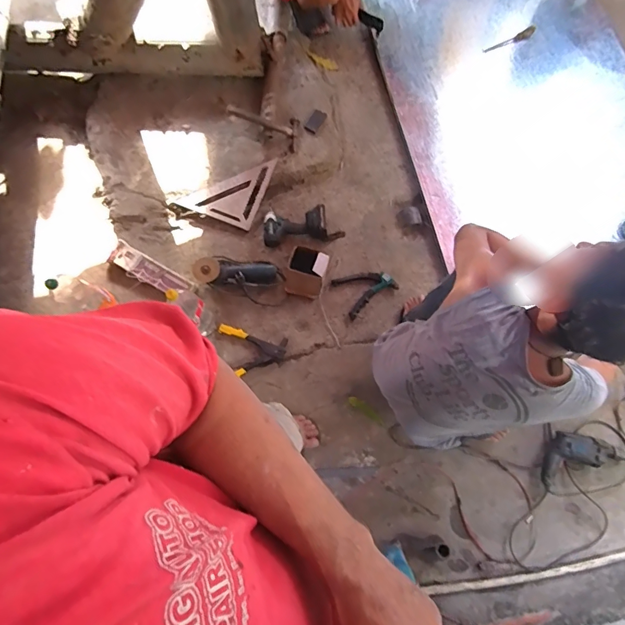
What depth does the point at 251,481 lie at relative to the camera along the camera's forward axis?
1.117 ft

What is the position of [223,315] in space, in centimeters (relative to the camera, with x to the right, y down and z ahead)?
(-31.8, 1.0, 148.9)

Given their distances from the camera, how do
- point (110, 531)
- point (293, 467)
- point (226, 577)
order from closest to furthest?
point (110, 531) < point (226, 577) < point (293, 467)

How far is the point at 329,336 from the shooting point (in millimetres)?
1501

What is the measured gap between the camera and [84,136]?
1.804 metres

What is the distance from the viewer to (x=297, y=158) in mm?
1678

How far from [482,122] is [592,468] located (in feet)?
4.959

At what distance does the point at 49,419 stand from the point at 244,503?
0.704 ft

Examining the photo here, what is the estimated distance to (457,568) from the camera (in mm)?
1357

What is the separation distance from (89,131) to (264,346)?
1198 millimetres

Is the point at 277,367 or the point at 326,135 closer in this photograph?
the point at 277,367

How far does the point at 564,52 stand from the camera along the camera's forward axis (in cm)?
211.4

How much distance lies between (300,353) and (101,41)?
1.430m

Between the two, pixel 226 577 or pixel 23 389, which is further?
pixel 226 577

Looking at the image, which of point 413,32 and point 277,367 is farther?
point 413,32

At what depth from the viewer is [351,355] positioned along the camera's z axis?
1472 mm

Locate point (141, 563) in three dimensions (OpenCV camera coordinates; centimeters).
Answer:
(-7.7, 11.3, 18.8)

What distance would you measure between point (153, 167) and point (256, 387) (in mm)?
961

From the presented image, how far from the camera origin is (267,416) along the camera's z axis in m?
0.370

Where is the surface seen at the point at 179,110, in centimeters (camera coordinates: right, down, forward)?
(-55.5, -84.3, 173.9)

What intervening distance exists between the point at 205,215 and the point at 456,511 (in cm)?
140.8

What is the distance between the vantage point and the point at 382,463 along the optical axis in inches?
56.13

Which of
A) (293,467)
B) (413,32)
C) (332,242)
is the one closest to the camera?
(293,467)
